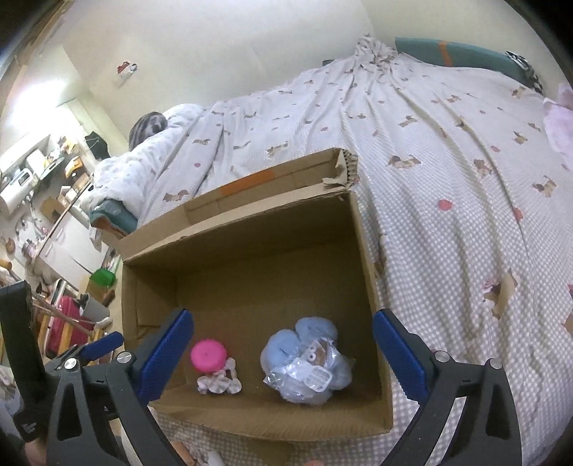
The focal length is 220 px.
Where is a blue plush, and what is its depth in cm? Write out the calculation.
Position in the image: (315, 331)
Edge pixels: (295, 331), (337, 330)
Apparent size = sqrt((337 - 295)**2 + (331 - 330)**2) = 42 px
Actual size ~ 4.2 cm
Depth = focal length * actual size / apparent size = 220 * 4.2 / 42 = 22.0 cm
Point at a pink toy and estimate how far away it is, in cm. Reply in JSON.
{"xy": [208, 355], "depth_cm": 23.8}
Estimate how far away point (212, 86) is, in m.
1.18
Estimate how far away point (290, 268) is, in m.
0.26
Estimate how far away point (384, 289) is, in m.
0.23
